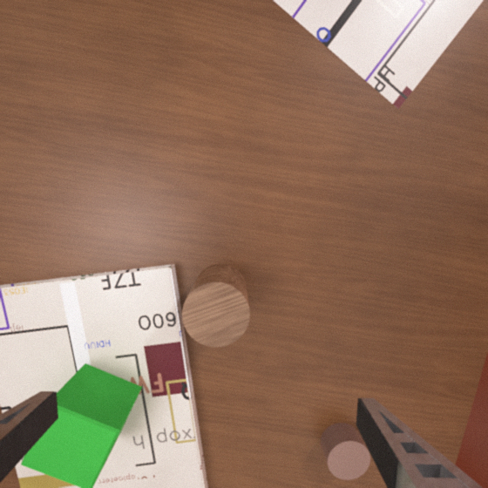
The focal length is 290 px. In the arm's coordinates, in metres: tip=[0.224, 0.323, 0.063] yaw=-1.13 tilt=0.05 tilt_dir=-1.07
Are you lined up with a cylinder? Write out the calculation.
Cylinder: pixel (217, 307)
Going straight down, the gripper lands at: (218, 325)
Offset right in the image: about -0.001 m
Offset up in the image: about 0.010 m
Image right, in the arm's axes = (cos(yaw), sin(yaw)) = (cos(-1.13), sin(-1.13)) = (0.427, -0.904)
Image up, in the arm's axes = (-sin(yaw), cos(yaw)) = (0.904, 0.427)
Move = offset right * image right + offset up * image up = -0.001 * (0.427, -0.904) + 0.010 * (0.904, 0.427) = (0.009, 0.005) m
Target = tip + move = (0.224, 0.323) + (0.009, 0.005) = (0.233, 0.328) m
Distance to move = sqrt(0.009^2 + 0.005^2) = 0.010 m
Lined up (within 0.02 m)? 0.010 < 0.02, so yes
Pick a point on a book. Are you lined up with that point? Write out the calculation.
Book: pixel (120, 345)
Going straight down, the gripper lands at: (218, 325)
Offset right in the image: about -0.069 m
Offset up in the image: about -0.031 m
Image right, in the arm's axes = (cos(yaw), sin(yaw)) = (cos(-1.13), sin(-1.13)) = (0.427, -0.904)
Image up, in the arm's axes = (-sin(yaw), cos(yaw)) = (0.904, 0.427)
Move = offset right * image right + offset up * image up = -0.069 * (0.427, -0.904) + (-0.031) * (0.904, 0.427) = (-0.057, 0.049) m
Target = tip + move = (0.224, 0.323) + (-0.057, 0.049) = (0.167, 0.372) m
Distance to move = sqrt((-0.057)^2 + 0.049^2) = 0.075 m
Lined up (within 0.02 m)? 0.075 >= 0.02, so no
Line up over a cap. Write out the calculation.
Cap: pixel (344, 451)
Going straight down, the gripper lands at: (218, 325)
Offset right in the image: about 0.087 m
Offset up in the image: about -0.108 m
Image right, in the arm's axes = (cos(yaw), sin(yaw)) = (cos(-1.13), sin(-1.13)) = (0.427, -0.904)
Image up, in the arm's axes = (-sin(yaw), cos(yaw)) = (0.904, 0.427)
Move = offset right * image right + offset up * image up = 0.087 * (0.427, -0.904) + (-0.108) * (0.904, 0.427) = (-0.060, -0.125) m
Target = tip + move = (0.224, 0.323) + (-0.060, -0.125) = (0.164, 0.198) m
Distance to move = sqrt((-0.060)^2 + (-0.125)^2) = 0.139 m
Lined up before the move (within 0.02 m)? 0.139 >= 0.02, so no
